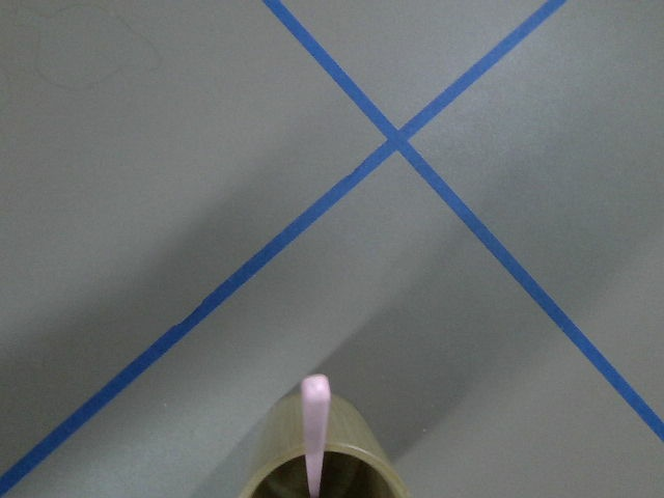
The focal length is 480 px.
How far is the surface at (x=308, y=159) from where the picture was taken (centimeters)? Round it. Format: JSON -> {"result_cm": 35}
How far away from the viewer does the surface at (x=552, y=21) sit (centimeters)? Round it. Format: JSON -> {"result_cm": 37}
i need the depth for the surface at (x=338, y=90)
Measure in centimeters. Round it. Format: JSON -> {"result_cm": 35}
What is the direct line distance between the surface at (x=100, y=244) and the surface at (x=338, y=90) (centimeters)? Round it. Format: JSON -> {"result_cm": 20}
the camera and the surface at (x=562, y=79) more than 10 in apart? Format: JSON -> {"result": true}
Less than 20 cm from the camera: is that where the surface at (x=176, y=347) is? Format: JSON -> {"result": false}
